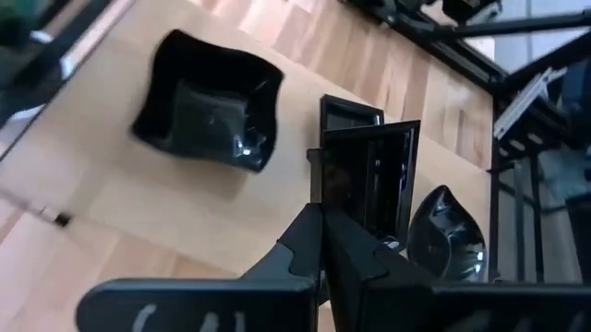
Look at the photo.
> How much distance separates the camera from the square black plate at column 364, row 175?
around 4.8 inches
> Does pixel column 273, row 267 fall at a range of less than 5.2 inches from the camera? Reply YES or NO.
YES
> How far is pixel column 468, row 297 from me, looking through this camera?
around 1.4 inches
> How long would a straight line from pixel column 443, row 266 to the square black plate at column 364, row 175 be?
around 7.8 inches
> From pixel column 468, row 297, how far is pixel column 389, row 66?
around 23.2 inches
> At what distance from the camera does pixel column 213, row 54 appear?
around 8.6 inches
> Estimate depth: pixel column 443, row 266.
around 10.5 inches
